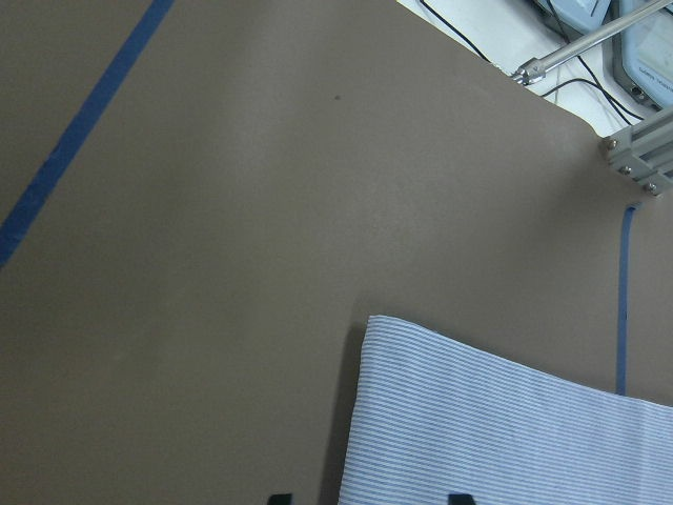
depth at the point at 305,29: 33 cm
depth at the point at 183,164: 27 cm
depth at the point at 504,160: 38 cm
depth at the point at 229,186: 28 cm
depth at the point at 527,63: 56 cm
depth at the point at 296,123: 31 cm
